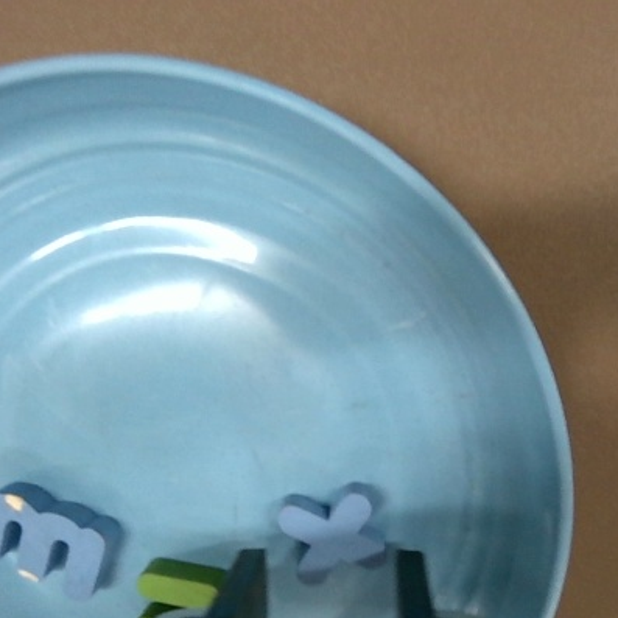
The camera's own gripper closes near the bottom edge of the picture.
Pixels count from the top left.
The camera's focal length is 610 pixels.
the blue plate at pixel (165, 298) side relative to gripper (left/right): left
